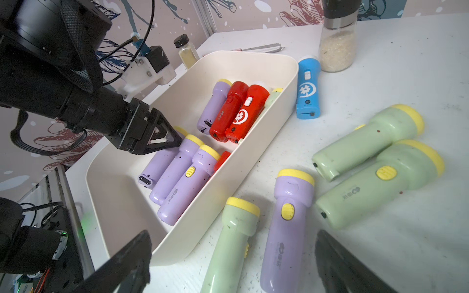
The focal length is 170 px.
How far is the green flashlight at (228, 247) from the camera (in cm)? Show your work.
Real size: about 3.6 cm
Endpoints: (216, 244), (247, 253)
Size in pixels = sqrt((247 - 216)^2 + (253 - 244)^2) = 32 px
Depth = focal length * real size / size in pixels = 170 * 3.6 / 32 = 19.1 cm
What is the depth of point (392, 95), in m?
0.26
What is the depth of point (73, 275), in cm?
26.5
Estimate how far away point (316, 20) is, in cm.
48.3
